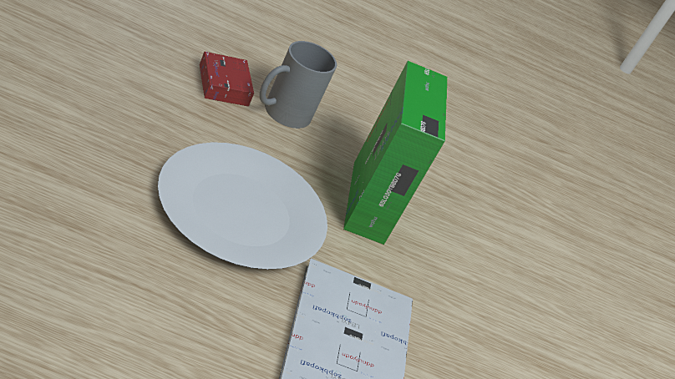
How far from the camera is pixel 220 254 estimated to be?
127.9 centimetres

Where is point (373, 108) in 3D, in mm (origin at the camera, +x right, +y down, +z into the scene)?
(61, -138, 1698)

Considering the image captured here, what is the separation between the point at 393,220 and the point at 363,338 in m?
0.212

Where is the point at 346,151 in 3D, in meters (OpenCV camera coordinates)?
(0.014, -0.060, 1.577)

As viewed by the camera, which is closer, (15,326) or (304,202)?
(15,326)

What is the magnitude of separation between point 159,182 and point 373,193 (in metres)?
0.295

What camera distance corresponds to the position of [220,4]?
175.8cm

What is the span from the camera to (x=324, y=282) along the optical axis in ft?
4.312

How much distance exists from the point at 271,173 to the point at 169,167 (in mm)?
160

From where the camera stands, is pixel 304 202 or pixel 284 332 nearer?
pixel 284 332

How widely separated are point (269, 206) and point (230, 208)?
6.2 centimetres

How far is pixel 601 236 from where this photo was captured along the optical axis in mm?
1677

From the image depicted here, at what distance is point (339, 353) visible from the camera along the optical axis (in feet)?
4.040

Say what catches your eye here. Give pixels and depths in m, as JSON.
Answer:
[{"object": "plate", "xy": [242, 205], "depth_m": 1.382}, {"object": "box", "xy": [225, 78], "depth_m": 1.546}, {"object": "mug", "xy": [298, 84], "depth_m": 1.516}]

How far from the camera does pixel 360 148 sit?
1.599 meters

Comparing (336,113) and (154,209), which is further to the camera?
(336,113)

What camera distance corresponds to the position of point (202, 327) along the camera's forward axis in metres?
1.200

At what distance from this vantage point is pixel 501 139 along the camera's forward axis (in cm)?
178.5
